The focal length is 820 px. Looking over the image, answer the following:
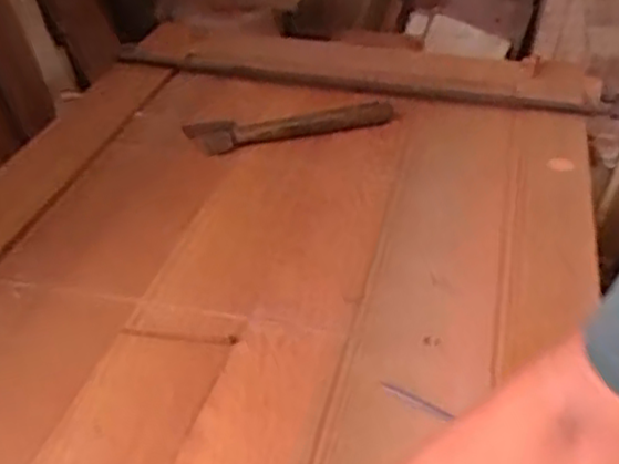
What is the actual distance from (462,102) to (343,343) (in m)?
0.633

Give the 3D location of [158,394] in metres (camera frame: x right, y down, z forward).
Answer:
(-0.152, 0.164, 0.829)

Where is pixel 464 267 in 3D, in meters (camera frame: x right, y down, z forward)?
(0.197, 0.045, 1.037)

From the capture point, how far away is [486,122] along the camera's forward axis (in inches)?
51.37

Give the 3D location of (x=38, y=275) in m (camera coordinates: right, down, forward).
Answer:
(-0.349, 0.056, 1.061)

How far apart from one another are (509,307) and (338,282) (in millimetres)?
210

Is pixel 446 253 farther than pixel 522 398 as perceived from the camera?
Yes

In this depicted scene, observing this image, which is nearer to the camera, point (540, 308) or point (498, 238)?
point (540, 308)

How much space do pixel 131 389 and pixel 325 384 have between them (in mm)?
195

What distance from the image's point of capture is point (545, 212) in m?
1.135

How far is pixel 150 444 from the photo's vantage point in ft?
2.556

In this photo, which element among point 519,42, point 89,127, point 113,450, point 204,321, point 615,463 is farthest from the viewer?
point 519,42

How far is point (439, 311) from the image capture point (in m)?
0.934

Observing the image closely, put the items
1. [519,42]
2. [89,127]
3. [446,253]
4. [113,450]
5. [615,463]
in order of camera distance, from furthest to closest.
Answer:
[519,42] → [89,127] → [446,253] → [113,450] → [615,463]

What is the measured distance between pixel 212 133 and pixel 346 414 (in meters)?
0.565

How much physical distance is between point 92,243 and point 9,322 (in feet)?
0.631

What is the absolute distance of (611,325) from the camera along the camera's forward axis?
1.377ft

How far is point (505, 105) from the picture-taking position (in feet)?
4.478

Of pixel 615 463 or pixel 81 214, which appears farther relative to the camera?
pixel 81 214

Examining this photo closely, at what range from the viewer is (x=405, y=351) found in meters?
0.880

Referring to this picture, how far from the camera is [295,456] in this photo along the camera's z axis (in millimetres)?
768

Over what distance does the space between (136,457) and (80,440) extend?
0.179 ft

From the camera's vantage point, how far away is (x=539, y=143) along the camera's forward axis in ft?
4.132
